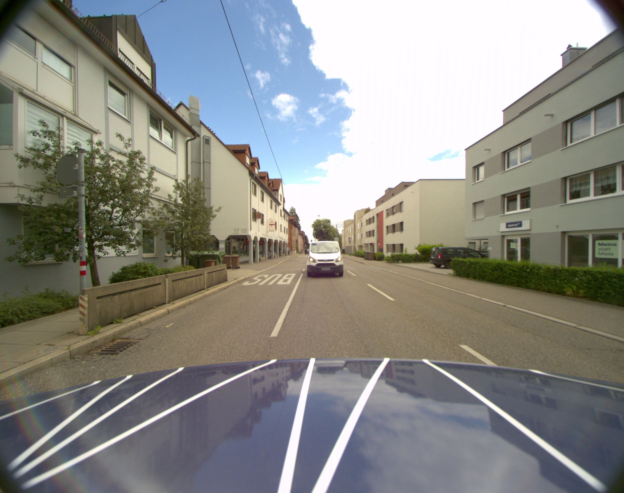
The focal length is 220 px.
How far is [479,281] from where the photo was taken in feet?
33.2

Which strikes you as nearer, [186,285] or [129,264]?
[186,285]

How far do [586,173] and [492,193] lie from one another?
517 cm

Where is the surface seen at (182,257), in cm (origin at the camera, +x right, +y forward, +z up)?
(-761, 1274, -48)

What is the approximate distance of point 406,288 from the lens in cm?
951

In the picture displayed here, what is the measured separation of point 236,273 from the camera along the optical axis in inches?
587

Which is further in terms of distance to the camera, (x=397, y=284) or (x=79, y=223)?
(x=397, y=284)

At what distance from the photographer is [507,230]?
13811mm

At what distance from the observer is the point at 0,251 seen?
5.42m

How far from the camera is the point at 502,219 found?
46.7 feet

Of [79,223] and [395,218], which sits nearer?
[79,223]

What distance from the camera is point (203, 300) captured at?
731cm

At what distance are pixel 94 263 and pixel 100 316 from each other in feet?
9.74

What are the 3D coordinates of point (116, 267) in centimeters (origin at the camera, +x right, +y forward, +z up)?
(-768, 854, -72)

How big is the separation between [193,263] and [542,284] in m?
16.0

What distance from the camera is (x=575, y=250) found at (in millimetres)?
12094

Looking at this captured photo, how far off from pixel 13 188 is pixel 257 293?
6.75 meters

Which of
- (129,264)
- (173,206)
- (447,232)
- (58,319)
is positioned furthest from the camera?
(447,232)

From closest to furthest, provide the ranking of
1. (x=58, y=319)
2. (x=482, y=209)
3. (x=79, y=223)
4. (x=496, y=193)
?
(x=58, y=319) < (x=79, y=223) < (x=496, y=193) < (x=482, y=209)

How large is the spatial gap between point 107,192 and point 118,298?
3.15 m

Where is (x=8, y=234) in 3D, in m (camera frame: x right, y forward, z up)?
(-7.72, 5.55, 0.37)

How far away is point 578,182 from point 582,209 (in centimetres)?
145

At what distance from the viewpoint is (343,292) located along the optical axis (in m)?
8.09
